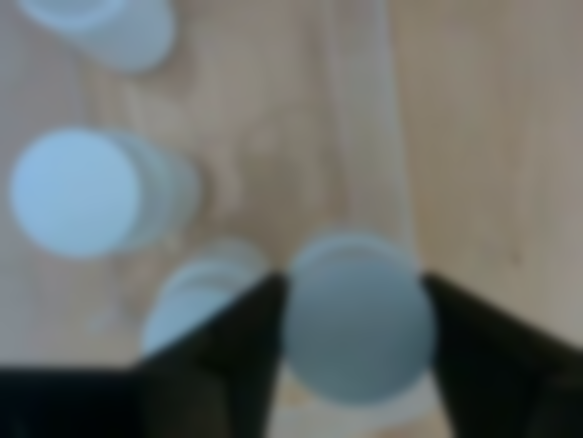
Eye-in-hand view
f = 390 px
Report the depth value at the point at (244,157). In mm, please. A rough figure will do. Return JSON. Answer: {"result_mm": 197}
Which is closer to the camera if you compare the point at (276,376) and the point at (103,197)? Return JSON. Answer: {"result": "point at (276,376)"}
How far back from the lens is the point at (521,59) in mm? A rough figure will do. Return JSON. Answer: {"result_mm": 201}
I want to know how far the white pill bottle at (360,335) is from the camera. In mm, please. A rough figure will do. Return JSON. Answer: {"result_mm": 88}
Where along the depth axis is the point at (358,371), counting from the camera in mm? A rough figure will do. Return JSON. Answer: {"result_mm": 88}
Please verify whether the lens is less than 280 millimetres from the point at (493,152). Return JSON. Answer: {"result": true}
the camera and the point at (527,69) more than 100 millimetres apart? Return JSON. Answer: {"result": true}
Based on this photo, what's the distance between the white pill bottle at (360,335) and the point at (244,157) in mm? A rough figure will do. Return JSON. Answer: {"result_mm": 128}
